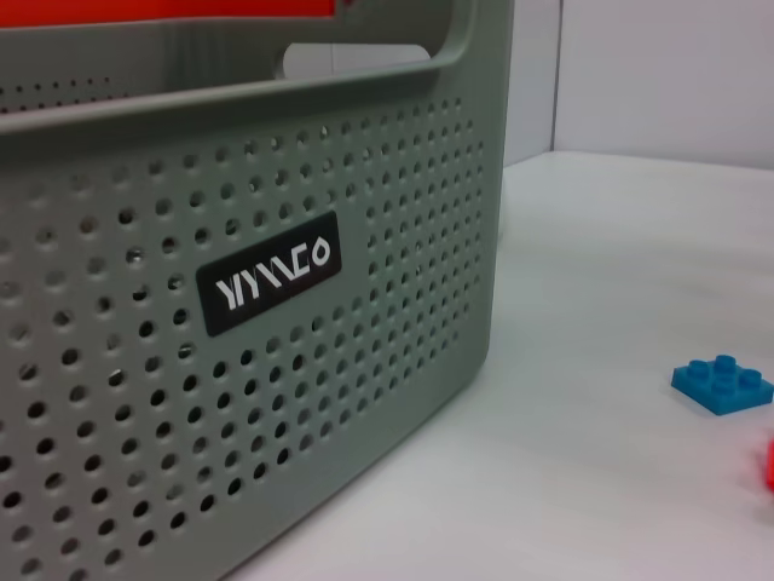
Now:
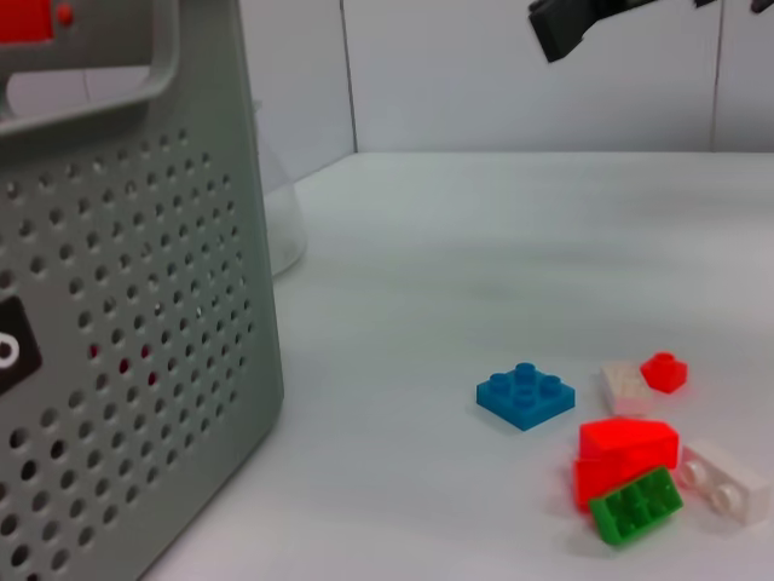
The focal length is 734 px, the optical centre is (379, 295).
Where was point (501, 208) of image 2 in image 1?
[703, 216]
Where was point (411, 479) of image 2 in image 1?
[605, 437]
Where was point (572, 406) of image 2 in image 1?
[770, 401]
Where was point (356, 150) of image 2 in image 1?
[552, 148]
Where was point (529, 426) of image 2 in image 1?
[724, 412]
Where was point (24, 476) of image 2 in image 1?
[316, 354]
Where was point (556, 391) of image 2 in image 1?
[756, 384]
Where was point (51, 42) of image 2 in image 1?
[331, 19]
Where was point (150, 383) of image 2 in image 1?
[403, 306]
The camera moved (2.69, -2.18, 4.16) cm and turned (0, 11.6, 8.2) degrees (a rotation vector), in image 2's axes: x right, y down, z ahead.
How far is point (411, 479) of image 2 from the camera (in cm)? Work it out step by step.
In image 1: (605, 437)
Lens distortion: small
With the camera's turn undone = (605, 437) rotated by (0, -11.6, -8.2) degrees = (467, 409)
Shift in y = 409 − 479 = -70 px
Pixels from centre = 409 − 295 = 114 px
Depth = (focal length × move down − pixels from centre × move ahead) ÷ shift = (734 × (-2.18) − 114 × 4.16) ÷ (-70) = (-1600.12 − 474.24) ÷ (-70) = -2074.36 ÷ (-70) = 29.6 cm
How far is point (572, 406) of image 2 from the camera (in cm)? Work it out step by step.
In image 1: (770, 401)
Lens distortion: small
With the camera's turn undone = (770, 401) rotated by (0, -11.6, -8.2) degrees = (606, 350)
Shift in y = 350 − 406 = -56 px
Pixels from centre = 350 − 295 = 55 px
Depth = (focal length × move down − pixels from centre × move ahead) ÷ shift = (734 × (-2.18) − 55 × 4.16) ÷ (-56) = (-1600.12 − 228.8) ÷ (-56) = -1828.92 ÷ (-56) = 32.7 cm
